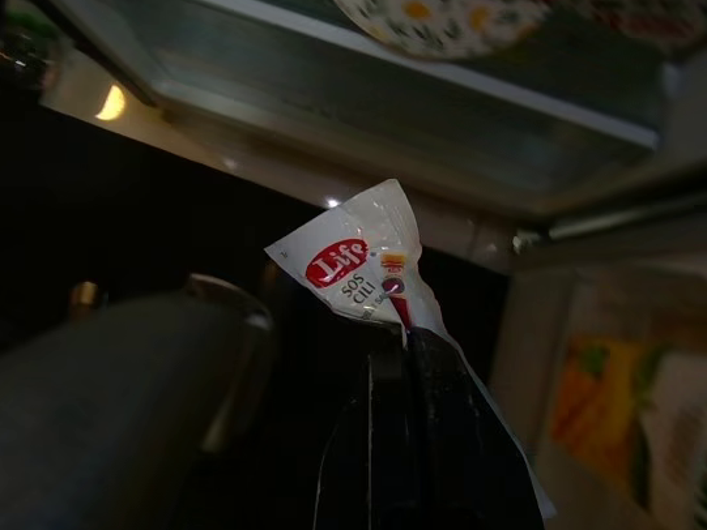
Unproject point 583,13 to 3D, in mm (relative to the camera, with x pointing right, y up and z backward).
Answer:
(132, 144, -296)

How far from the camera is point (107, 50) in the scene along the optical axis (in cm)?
41.8

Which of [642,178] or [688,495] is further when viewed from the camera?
[642,178]

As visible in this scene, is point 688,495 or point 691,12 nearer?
point 688,495

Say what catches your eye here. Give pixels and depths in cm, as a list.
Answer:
- small sauce sachet (353,256): 13.4 cm

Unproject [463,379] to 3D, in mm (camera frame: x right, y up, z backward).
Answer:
(18, -19, -85)

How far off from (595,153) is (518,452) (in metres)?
0.319

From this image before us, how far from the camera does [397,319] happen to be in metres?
0.121

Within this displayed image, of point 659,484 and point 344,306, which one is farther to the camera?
point 659,484

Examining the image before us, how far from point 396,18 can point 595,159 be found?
0.165 m

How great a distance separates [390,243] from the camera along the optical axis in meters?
0.134

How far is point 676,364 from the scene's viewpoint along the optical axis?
0.701ft

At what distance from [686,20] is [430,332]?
0.268m

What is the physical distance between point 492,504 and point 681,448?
17.6 cm

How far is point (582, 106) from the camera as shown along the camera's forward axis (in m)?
0.307

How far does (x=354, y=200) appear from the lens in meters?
0.148

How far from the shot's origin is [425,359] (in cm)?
9.1

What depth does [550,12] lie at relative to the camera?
0.300 m
